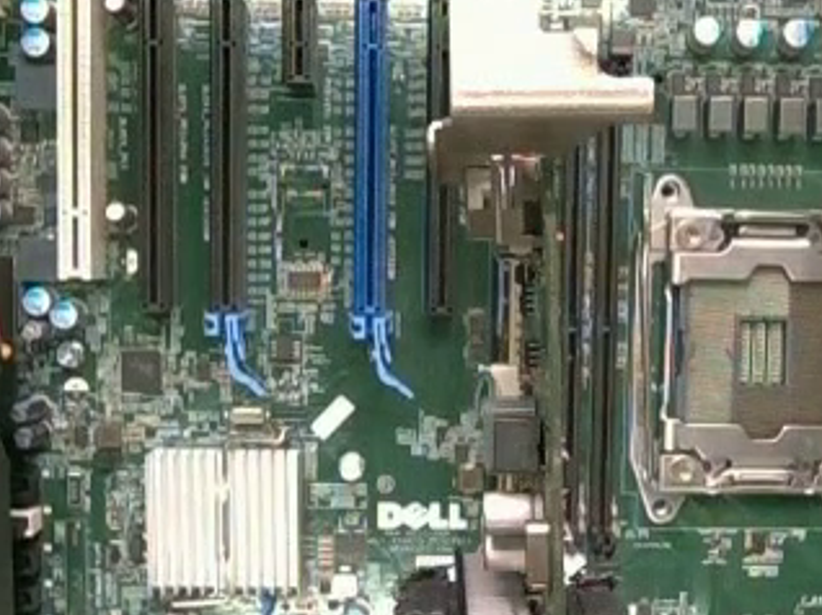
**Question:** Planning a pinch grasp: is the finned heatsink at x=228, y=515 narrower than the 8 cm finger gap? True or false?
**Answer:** true

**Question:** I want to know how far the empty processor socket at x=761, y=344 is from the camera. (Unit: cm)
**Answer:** Measured from the camera, the empty processor socket at x=761, y=344 is 29.7 cm away.

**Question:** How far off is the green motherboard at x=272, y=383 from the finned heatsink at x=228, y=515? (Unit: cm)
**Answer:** The finned heatsink at x=228, y=515 and the green motherboard at x=272, y=383 sit about 4.0 cm from each other.

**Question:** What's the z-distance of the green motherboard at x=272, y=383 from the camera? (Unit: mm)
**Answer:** In camera coordinates, the green motherboard at x=272, y=383 has a depth of 296 mm.

